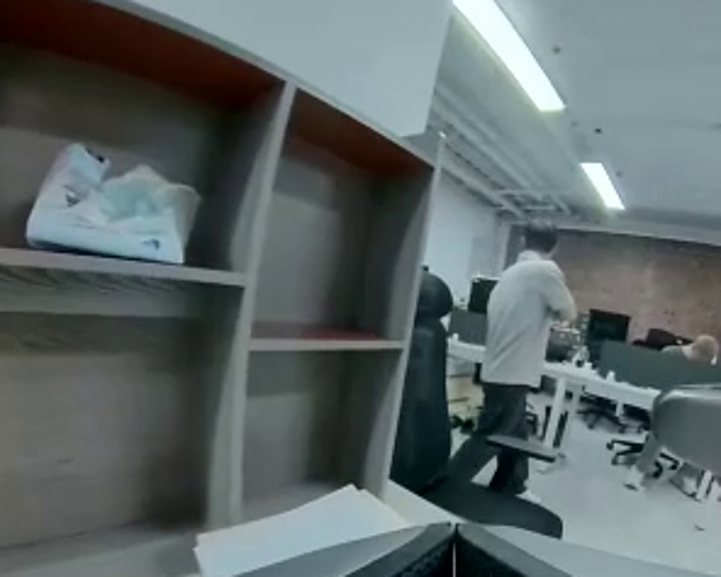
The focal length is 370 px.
Q1. Is pixel (629, 456) nearer to the point the photo was taken from than pixel (524, 517)? Write 1 for yes and 0 for no.
A1. 0

Q2. what is distance of pixel (327, 237) to the camera
Measure in feet.
A2. 2.0ft

Q3. I'd like the distance from the camera to pixel (588, 242). Measure in feet.
A3. 14.3ft

